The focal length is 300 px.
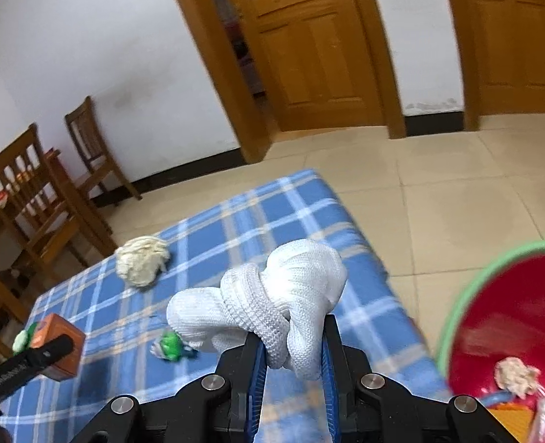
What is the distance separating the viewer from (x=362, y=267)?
0.242 meters

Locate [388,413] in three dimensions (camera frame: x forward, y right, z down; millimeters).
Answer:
(58, 28, 46)

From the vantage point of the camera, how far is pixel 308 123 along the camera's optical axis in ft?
6.506

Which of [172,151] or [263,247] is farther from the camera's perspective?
[172,151]

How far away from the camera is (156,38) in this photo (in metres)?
1.456

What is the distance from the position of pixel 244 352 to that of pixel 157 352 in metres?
0.183

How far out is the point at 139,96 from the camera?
5.683 ft

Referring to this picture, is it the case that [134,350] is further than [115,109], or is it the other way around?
[115,109]

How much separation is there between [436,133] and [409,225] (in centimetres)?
78.4

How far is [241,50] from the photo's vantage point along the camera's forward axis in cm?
199.8

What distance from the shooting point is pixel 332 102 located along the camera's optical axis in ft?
5.880

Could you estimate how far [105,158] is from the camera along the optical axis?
1.966m

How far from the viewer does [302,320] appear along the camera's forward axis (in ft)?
0.335

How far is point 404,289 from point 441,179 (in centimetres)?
60.8

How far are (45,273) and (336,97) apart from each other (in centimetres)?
189.3

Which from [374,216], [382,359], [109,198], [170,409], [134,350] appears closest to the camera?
[170,409]

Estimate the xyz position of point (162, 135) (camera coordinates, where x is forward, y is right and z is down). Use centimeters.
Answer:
(190.6, -75.5, -59.3)
